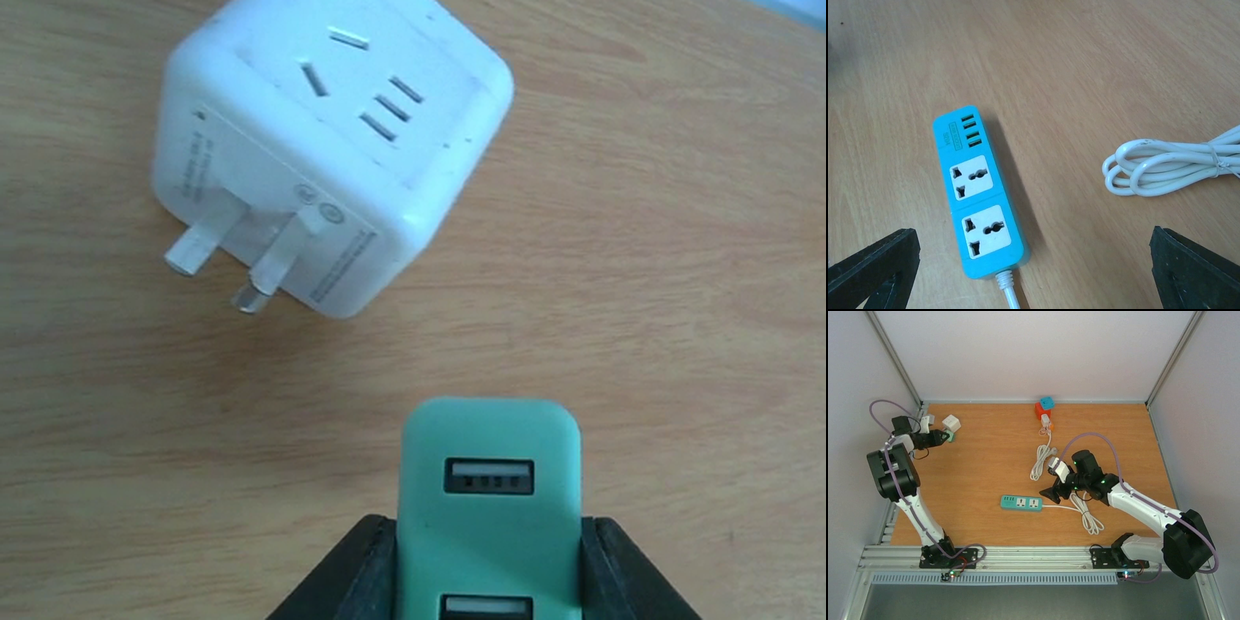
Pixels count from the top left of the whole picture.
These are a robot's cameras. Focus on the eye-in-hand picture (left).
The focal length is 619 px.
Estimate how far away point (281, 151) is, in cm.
11.3
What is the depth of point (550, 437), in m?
0.086
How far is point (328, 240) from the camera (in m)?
0.129
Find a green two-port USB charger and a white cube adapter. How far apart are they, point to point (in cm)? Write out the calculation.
Green two-port USB charger: pixel (489, 567), depth ≈ 8.3 cm
White cube adapter: pixel (331, 131), depth ≈ 11.3 cm
Gap in the image plane ≈ 7.4 cm
Depth gap = 11.3 - 8.3 = 3.0 cm
Straight-line distance = √(gap in the image plane² + depth gap²) = √(7.4² + 3.0²) = 8.0 cm
